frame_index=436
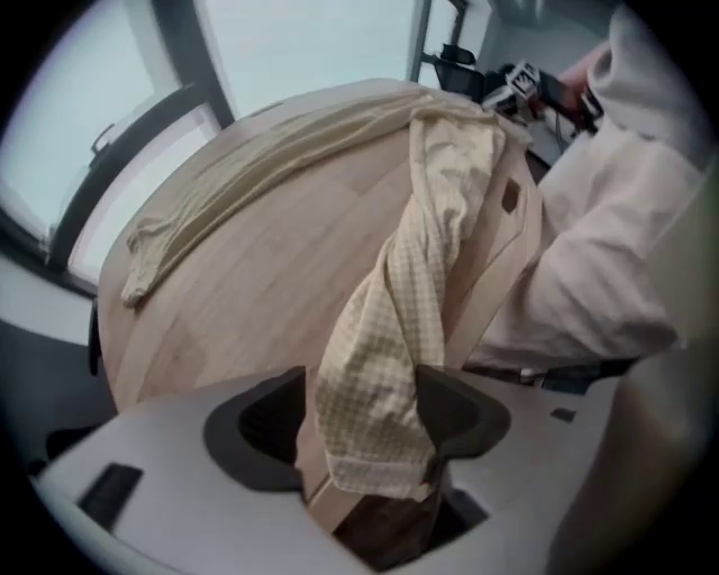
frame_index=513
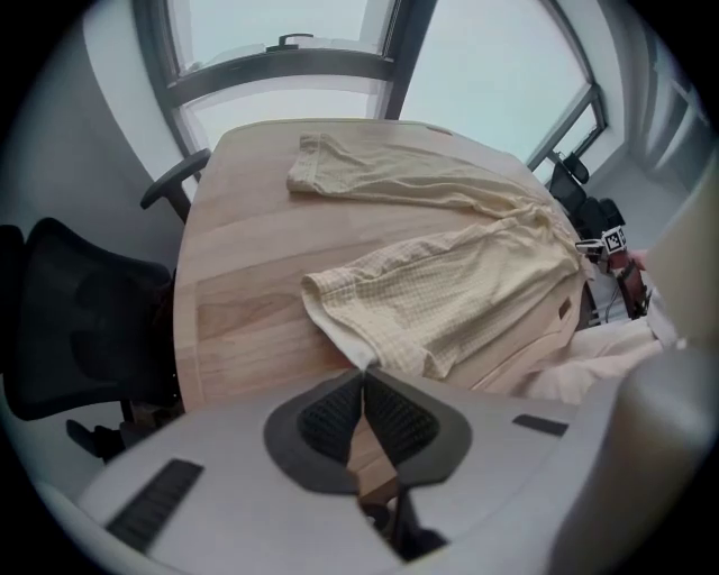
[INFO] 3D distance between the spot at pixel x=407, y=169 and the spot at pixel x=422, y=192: 75 millimeters
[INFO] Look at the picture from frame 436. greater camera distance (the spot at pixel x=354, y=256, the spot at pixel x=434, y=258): the spot at pixel x=354, y=256
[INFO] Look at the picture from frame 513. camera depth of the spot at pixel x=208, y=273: 163 millimeters
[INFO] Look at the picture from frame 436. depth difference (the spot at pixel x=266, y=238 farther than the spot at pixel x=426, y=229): 46 millimeters
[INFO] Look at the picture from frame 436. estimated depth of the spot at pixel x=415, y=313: 106 millimeters
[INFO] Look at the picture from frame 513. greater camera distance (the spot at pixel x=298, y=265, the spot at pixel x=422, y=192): the spot at pixel x=422, y=192
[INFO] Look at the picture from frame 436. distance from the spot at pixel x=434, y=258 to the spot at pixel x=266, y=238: 161 millimeters
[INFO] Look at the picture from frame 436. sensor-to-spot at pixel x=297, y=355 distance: 124 millimeters
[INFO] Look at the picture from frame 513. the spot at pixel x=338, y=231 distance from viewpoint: 210 millimeters
